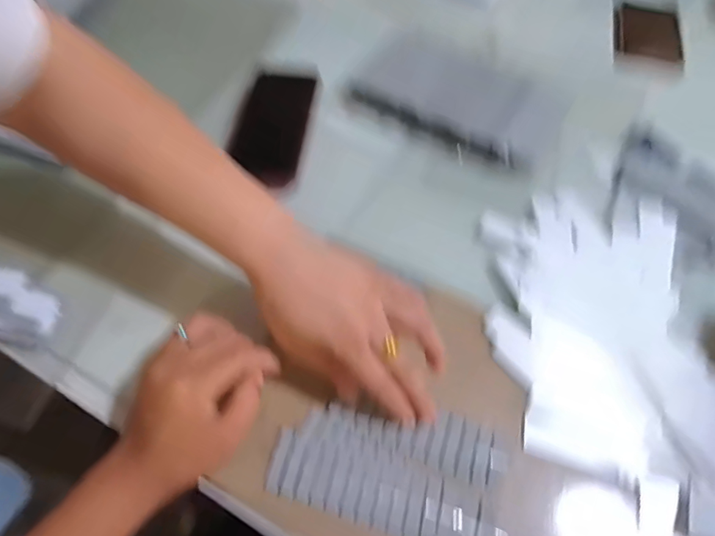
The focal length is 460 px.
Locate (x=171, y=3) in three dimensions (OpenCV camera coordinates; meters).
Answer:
(-0.367, -0.520, 0.879)

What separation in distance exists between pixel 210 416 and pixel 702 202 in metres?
0.489

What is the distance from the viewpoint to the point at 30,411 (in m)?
0.870

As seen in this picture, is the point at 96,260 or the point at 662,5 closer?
the point at 96,260

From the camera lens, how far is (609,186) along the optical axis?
0.480 metres

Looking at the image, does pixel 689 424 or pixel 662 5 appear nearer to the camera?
pixel 689 424

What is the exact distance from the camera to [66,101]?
11.02 inches

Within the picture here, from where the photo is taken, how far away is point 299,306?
11.57 inches

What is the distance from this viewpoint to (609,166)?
0.493 meters

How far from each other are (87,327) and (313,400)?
19.6 centimetres

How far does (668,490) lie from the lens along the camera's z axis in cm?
33.2

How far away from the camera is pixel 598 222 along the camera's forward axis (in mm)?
461

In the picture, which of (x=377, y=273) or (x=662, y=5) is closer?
(x=377, y=273)

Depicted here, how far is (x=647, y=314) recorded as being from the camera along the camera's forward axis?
0.415m

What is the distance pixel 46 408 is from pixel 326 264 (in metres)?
0.897

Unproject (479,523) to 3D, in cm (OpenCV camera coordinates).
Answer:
(8.0, 17.0, 31.4)

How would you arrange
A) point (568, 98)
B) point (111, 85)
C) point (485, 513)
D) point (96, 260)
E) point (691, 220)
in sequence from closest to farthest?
point (111, 85)
point (485, 513)
point (96, 260)
point (691, 220)
point (568, 98)

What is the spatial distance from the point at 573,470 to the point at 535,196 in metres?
0.246

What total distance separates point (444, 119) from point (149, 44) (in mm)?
688

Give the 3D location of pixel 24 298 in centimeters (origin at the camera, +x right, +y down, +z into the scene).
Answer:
(-27.3, 2.5, 35.6)

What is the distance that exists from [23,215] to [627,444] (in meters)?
0.521

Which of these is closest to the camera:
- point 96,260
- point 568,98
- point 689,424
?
point 689,424

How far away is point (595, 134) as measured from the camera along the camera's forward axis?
0.513 m
